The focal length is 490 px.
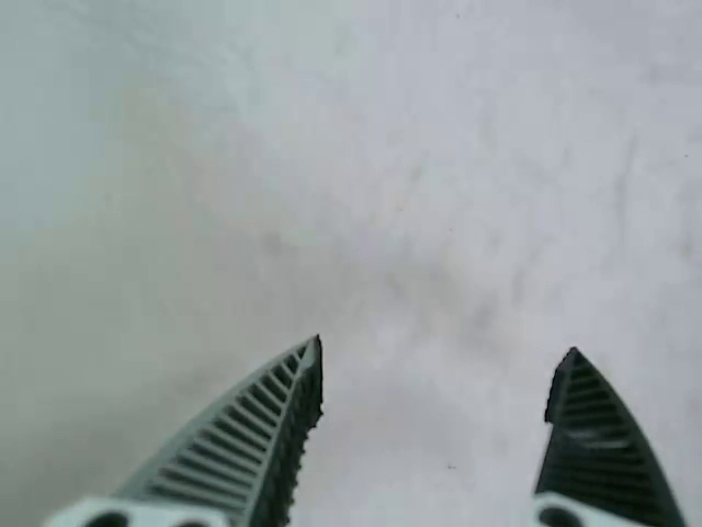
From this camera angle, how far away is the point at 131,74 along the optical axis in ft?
0.580

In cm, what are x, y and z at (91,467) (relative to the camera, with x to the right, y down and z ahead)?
(-8.6, 6.6, 16.3)

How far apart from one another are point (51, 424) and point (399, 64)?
16.8cm

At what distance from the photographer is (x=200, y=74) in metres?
0.174

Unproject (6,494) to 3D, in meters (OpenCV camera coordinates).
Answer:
(-0.117, 0.077, 0.165)

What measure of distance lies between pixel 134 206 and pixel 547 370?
0.481ft

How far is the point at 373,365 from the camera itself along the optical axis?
159 mm

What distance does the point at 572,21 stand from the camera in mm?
165

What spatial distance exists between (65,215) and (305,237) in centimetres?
8.5

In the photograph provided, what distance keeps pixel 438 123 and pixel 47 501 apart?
180 millimetres

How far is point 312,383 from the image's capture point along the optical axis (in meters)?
0.117

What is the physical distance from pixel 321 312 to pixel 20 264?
0.108 meters

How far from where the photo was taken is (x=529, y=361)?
155 mm

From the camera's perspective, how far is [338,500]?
155 mm

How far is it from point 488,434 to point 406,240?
6.5 cm

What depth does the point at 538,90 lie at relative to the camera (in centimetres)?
16.3

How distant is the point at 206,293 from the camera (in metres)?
0.166

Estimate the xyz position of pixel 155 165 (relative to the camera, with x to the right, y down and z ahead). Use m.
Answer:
(-0.069, -0.035, 0.172)
